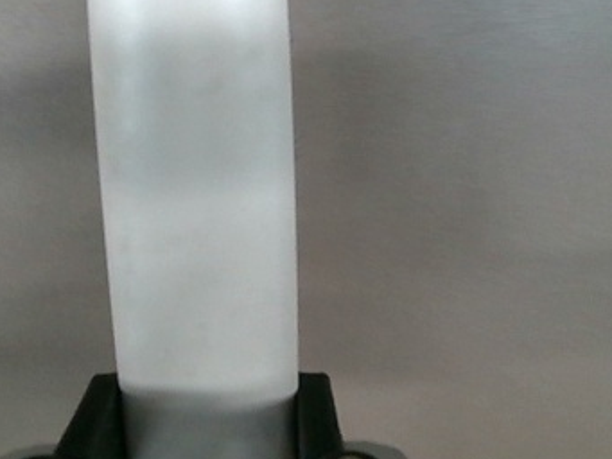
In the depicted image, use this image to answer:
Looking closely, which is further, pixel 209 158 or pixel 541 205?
pixel 541 205

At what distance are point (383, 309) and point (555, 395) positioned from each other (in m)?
0.065

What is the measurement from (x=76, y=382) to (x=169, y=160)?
0.148 meters

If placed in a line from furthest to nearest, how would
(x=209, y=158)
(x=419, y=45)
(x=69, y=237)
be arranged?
(x=69, y=237)
(x=419, y=45)
(x=209, y=158)

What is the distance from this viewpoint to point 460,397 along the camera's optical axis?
0.809ft

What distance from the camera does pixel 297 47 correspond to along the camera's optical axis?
8.40 inches

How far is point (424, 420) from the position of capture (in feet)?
0.819

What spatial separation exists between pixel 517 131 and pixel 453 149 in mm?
20

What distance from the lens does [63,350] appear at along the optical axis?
9.78 inches

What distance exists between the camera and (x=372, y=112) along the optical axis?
0.218m

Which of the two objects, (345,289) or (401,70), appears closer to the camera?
(401,70)

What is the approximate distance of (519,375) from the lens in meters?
0.244

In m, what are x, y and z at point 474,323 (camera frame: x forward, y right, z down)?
(0.238, 0.055, 0.031)

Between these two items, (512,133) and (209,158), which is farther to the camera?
(512,133)

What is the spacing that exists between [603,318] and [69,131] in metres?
0.186

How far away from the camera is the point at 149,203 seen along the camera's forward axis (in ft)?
0.448

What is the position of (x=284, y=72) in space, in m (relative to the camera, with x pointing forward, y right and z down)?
(0.140, -0.004, -0.032)

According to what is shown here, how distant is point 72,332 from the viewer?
246mm

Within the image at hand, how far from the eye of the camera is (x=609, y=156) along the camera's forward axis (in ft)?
0.723

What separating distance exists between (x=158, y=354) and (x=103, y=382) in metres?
0.022

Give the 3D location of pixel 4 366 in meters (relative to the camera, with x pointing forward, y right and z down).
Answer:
(0.252, -0.110, 0.050)

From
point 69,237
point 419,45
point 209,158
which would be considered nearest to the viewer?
point 209,158

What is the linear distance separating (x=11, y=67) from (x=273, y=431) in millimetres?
146
